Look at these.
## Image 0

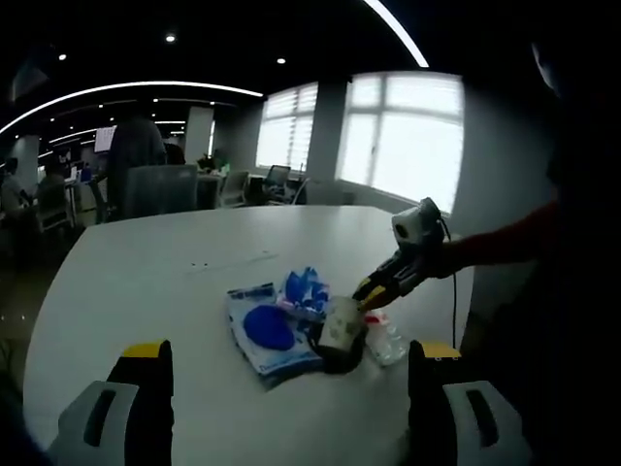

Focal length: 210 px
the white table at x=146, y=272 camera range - 426mm
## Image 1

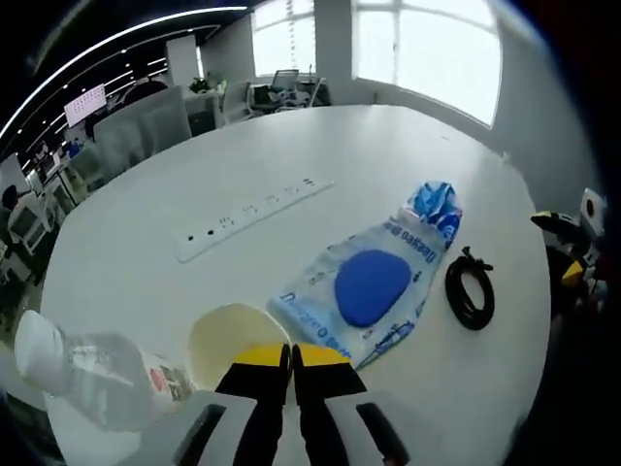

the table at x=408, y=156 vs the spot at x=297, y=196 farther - The table at x=408, y=156
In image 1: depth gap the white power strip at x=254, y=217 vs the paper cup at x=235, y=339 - 187mm
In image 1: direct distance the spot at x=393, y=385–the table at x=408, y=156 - 457mm
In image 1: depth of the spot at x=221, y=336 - 126mm
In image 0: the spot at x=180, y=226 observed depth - 709mm
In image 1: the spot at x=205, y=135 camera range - 622mm
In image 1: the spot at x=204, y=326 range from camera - 125mm
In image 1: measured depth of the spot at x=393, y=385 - 156mm
